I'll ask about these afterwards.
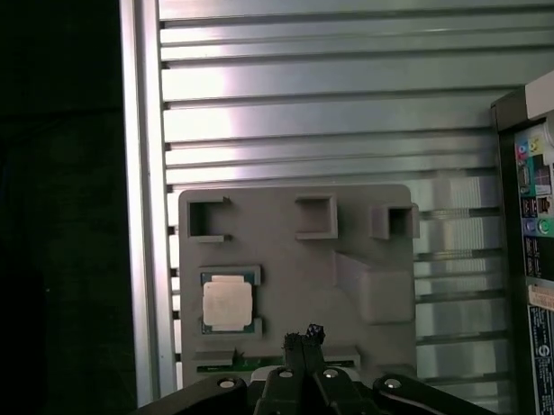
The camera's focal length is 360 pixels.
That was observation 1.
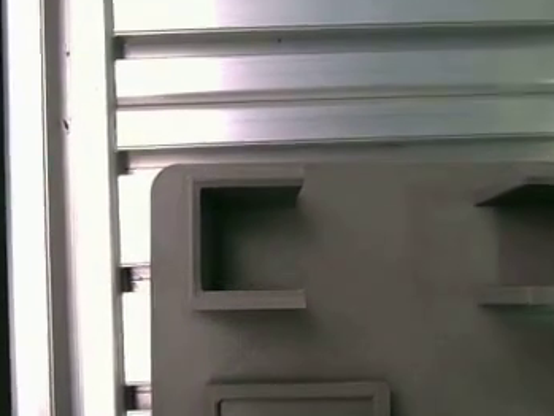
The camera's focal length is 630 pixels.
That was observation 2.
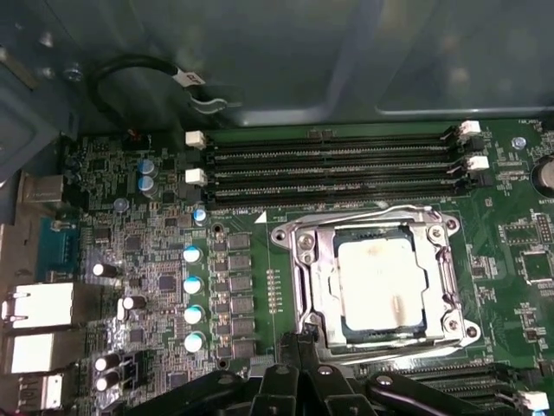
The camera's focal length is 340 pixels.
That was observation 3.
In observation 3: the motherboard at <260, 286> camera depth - 17.5 cm
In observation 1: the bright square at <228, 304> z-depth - 31.5 cm
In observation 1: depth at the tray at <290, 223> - 33.3 cm
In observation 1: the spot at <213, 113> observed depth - 34.3 cm
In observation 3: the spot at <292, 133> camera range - 19.6 cm
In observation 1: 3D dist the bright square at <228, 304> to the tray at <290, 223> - 9.1 cm
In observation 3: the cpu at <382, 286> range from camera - 17.1 cm
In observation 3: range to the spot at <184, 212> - 18.2 cm
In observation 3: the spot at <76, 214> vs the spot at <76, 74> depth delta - 3.8 cm
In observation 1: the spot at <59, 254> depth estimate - 116.9 cm
